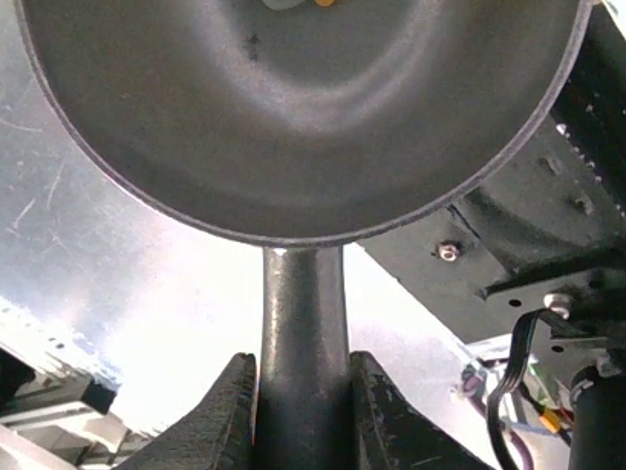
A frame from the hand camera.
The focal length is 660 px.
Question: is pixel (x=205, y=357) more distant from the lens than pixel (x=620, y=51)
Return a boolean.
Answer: True

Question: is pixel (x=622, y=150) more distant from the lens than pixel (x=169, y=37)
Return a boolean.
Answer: True

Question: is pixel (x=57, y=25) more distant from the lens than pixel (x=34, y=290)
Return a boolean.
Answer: False

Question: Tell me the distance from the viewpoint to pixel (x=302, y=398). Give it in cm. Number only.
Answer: 11.4

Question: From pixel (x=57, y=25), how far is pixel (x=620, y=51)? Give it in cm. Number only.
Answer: 18.8

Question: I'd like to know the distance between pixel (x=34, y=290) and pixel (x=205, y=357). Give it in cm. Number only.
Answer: 14.4

